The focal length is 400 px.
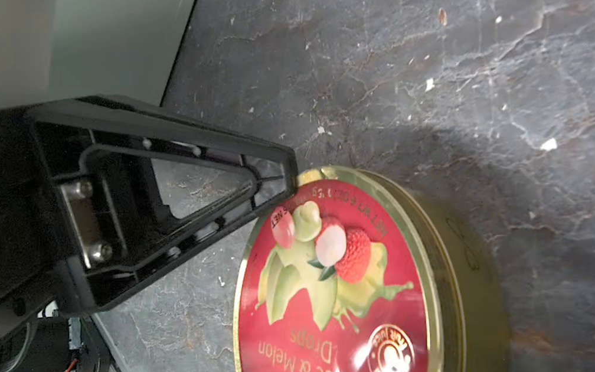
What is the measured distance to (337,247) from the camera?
0.13 meters

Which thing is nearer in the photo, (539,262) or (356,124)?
(539,262)

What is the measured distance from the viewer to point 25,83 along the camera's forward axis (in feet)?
0.52

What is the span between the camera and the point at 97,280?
145mm

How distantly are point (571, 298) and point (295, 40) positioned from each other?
18.4 centimetres

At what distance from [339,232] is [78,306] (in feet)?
0.30

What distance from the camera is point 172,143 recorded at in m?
0.14

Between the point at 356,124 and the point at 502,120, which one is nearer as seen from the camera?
the point at 502,120

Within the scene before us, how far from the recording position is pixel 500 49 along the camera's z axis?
13.0cm

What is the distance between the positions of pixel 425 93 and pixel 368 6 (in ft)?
0.19

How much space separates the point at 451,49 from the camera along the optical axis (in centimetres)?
14.6

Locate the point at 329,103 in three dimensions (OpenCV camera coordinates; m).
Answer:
(0.017, -0.039, 0.199)

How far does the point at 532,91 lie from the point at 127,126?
130 mm

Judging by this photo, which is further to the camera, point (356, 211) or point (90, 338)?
point (90, 338)

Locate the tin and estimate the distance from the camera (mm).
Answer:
[337, 325], 120 mm

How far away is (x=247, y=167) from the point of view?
145 mm

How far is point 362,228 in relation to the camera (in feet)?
0.39

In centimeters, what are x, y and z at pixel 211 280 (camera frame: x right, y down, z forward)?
(-5.4, 5.9, 27.2)
